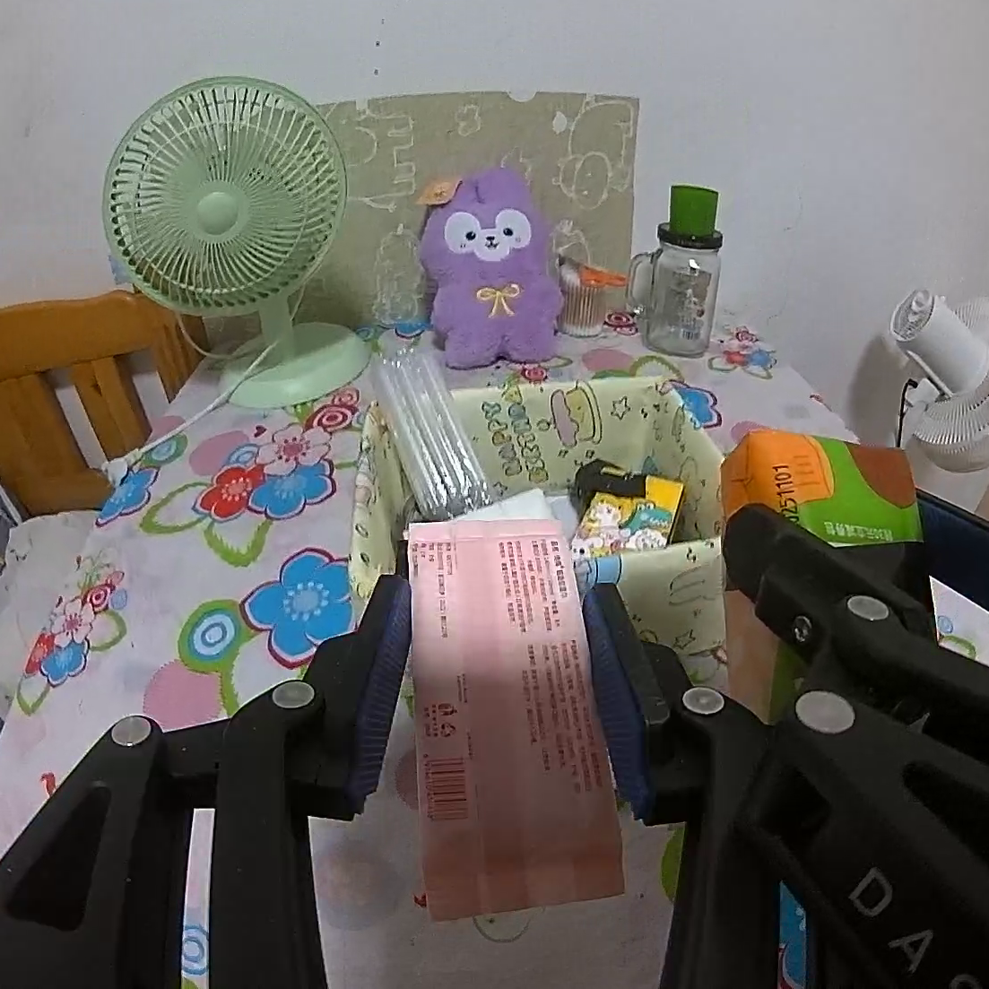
Operator: Suppose the image were accidentally flipped horizontally. Would the thin pink packet at <513, 767> then show up to the right or left of the green fan at <224, 197>?
Robot: left
Operator: If the robot pushed the purple plush sideways toward the white fan at <941, 335>, would it push to the left or right, as seen by the camera?
Robot: right
Operator: Which side of the image, right or left, is nearer to the white fan at <941, 335>?
Robot: right
Operator: If some code reports x(the green fan at <224, 197>) > x(the purple plush) for this photo, which way across the image, left or right, does its x-axis run?
Robot: left
Operator: If y coordinates were measured upward from the bottom edge of the photo, which of the thin pink packet at <513, 767> or the white fan at <941, 335> would have the larger y?
Robot: the white fan
Operator: Cropping slivers off the image's lower edge, which object is lost sooner, the thin pink packet at <513, 767> or the white fan at <941, 335>?
Robot: the thin pink packet
